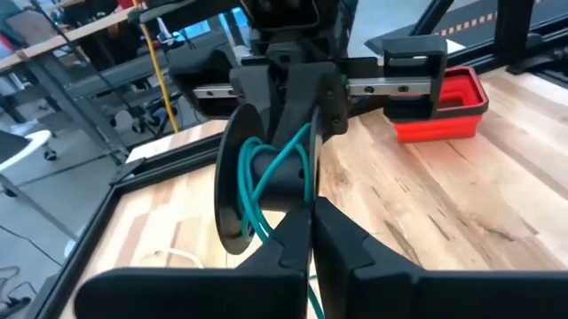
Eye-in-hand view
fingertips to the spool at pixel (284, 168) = 25 mm
